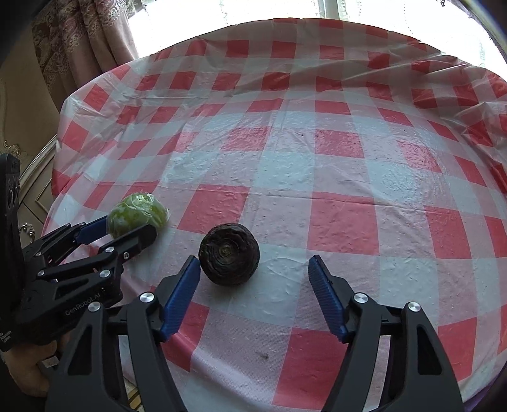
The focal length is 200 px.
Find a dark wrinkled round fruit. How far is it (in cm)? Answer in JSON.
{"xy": [229, 255], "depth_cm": 11.7}
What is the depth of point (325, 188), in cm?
16.6
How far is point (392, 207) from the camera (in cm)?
14.1
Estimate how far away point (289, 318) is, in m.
0.108
